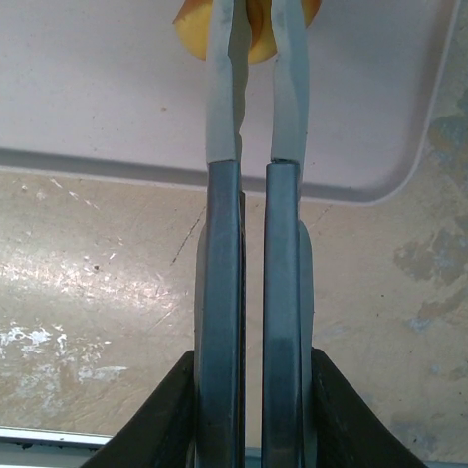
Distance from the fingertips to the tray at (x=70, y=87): 16.6 cm.
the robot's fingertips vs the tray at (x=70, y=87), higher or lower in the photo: Lower.
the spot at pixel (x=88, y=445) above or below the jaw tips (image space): Below.
